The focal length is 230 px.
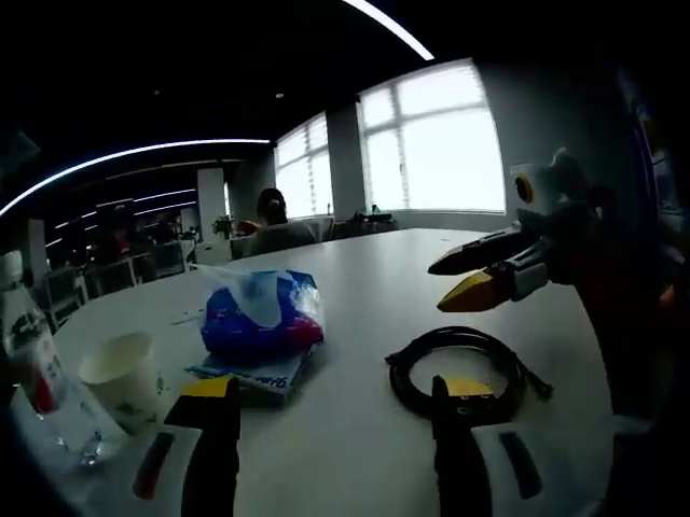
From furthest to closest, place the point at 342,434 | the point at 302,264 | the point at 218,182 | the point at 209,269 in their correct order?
the point at 218,182
the point at 302,264
the point at 209,269
the point at 342,434

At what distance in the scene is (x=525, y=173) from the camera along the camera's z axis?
143mm

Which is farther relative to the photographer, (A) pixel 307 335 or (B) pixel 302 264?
(B) pixel 302 264

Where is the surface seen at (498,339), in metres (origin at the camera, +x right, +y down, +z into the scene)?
(0.172, 0.073, 0.198)

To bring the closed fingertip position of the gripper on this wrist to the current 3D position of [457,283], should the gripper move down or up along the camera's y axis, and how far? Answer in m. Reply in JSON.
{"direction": "up", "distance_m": 0.029}

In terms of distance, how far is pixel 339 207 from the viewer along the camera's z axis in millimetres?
3390

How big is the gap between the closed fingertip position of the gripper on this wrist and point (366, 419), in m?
0.071

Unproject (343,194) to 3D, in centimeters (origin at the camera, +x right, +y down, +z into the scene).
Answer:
(3.0, -117.3, 325.0)

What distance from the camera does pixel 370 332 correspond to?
28.5 centimetres

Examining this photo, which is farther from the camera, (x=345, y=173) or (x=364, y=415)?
(x=345, y=173)

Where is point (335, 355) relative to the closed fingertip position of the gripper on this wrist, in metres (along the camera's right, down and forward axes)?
(-0.003, 0.040, 0.115)

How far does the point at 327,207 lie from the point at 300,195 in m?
0.863

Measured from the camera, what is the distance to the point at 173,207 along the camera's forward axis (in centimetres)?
422.4

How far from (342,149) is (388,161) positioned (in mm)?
856

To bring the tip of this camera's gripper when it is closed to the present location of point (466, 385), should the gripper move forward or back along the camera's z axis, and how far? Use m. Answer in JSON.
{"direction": "back", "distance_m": 0.041}

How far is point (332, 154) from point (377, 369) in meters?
3.591

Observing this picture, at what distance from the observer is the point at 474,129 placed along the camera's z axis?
1661mm

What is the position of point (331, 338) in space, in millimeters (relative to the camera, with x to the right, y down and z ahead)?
(-12, 82, 277)

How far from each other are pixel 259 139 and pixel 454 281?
5.080 metres

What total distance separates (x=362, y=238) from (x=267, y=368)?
120.1 centimetres

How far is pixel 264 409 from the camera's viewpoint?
0.161 metres

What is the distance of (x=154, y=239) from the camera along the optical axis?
7.495 feet

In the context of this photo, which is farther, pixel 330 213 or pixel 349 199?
pixel 330 213

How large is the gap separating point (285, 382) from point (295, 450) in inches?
2.44

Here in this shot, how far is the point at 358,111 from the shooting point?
266.5cm

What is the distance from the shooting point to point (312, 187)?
152.90 inches

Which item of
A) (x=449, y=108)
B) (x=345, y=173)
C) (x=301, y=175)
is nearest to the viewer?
(x=449, y=108)
